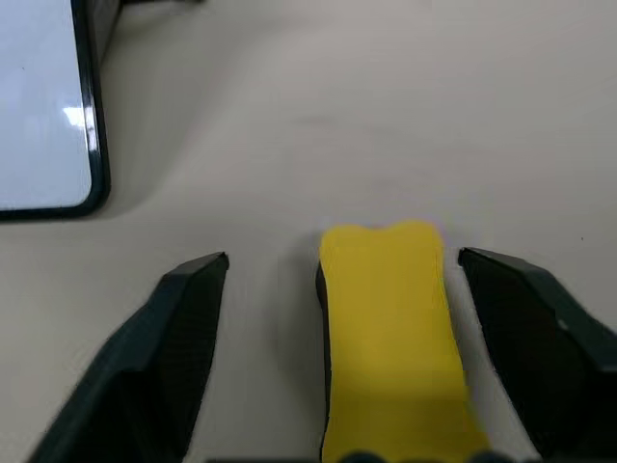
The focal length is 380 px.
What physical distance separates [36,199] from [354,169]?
0.387 feet

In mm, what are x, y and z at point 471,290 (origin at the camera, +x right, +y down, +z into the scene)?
(43, 15, 97)

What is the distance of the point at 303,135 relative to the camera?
0.152 meters

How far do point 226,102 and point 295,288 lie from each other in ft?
0.279

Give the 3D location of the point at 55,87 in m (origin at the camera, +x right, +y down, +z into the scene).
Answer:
(-0.088, -0.051, 0.133)

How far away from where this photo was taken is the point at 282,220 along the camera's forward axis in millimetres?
137

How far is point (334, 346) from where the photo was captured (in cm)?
9.7

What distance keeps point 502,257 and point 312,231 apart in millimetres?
64

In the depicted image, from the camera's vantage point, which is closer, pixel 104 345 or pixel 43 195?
pixel 104 345

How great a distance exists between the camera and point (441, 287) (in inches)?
4.17

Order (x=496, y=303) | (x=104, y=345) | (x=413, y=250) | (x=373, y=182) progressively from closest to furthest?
1. (x=104, y=345)
2. (x=496, y=303)
3. (x=413, y=250)
4. (x=373, y=182)

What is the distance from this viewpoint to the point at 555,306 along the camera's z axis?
6.8 cm

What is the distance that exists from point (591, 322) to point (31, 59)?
0.587 feet

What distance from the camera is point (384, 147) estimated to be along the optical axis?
0.149 m

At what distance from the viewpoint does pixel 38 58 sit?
0.133 meters

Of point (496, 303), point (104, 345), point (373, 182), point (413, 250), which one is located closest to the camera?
point (104, 345)

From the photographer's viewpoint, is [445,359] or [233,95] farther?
[233,95]

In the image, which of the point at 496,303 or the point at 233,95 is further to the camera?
the point at 233,95

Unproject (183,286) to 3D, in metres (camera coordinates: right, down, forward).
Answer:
(-0.023, 0.011, 0.074)

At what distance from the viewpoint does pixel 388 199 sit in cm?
13.9

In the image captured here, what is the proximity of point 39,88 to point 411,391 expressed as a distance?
0.156m

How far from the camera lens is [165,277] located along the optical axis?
0.076 m

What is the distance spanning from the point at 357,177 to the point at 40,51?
12.2cm
